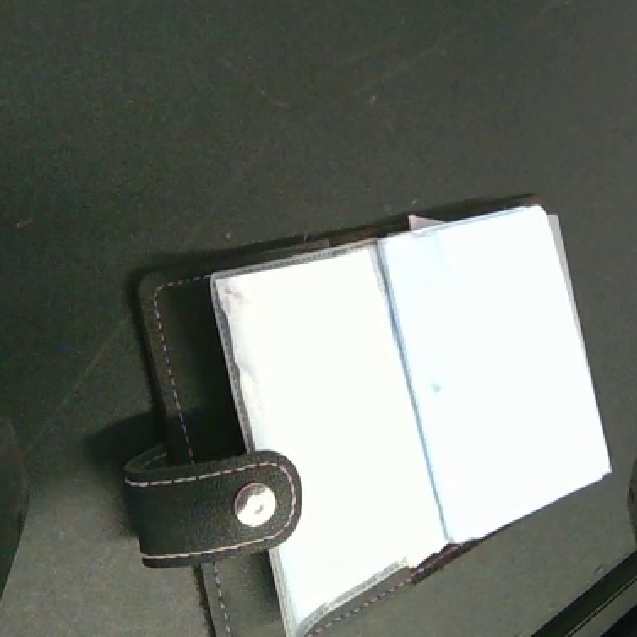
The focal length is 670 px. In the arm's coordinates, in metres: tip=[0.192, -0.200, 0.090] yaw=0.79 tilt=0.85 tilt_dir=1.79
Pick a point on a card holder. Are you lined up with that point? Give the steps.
Card holder: at (181, 485)
Spot straight below the gripper: (159, 437)
Error right in the image ≈ 0.000 m
Error up in the image ≈ -0.008 m
Image right, in the arm's axes = (cos(yaw), sin(yaw)) = (cos(0.79), sin(0.79)) = (0.704, 0.710)
Image up, in the arm's axes = (-sin(yaw), cos(yaw)) = (-0.710, 0.704)
Move = error right × image right + error up × image up = 0.000 × (0.704, 0.710) + (-0.008) × (-0.710, 0.704) = (0.006, -0.006) m
New position = tip + move = (0.192, -0.200) + (0.006, -0.006) = (0.198, -0.206) m
Distance to move = √(0.006² + (-0.006)²) = 0.008 m
Lined up (within 0.02 m)? 0.008 < 0.02, so yes
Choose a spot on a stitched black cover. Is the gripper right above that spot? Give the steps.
Stitched black cover: at (181, 342)
Spot straight below the gripper: (159, 437)
Error right in the image ≈ 0.004 m
Error up in the image ≈ 0.024 m
Image right, in the arm's axes = (cos(yaw), sin(yaw)) = (cos(0.79), sin(0.79)) = (0.704, 0.710)
Image up, in the arm's axes = (-sin(yaw), cos(yaw)) = (-0.710, 0.704)
Move = error right × image right + error up × image up = 0.004 × (0.704, 0.710) + 0.024 × (-0.710, 0.704) = (-0.014, 0.020) m
New position = tip + move = (0.192, -0.200) + (-0.014, 0.020) = (0.178, -0.180) m
Distance to move = √((-0.014)² + 0.020²) = 0.024 m
Lined up (within 0.02 m)? 0.024 ≥ 0.02, so no
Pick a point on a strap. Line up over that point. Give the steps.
Strap: at (223, 509)
Spot straight below the gripper: (159, 437)
Error right in the image ≈ 0.008 m
Error up in the image ≈ -0.014 m
Image right, in the arm's axes = (cos(yaw), sin(yaw)) = (cos(0.79), sin(0.79)) = (0.704, 0.710)
Image up, in the arm's axes = (-sin(yaw), cos(yaw)) = (-0.710, 0.704)
Move = error right × image right + error up × image up = 0.008 × (0.704, 0.710) + (-0.014) × (-0.710, 0.704) = (0.016, -0.004) m
New position = tip + move = (0.192, -0.200) + (0.016, -0.004) = (0.208, -0.204) m
Distance to move = √(0.016² + (-0.004)²) = 0.016 m
Lined up already (within 0.02 m)? 0.016 < 0.02, so yes
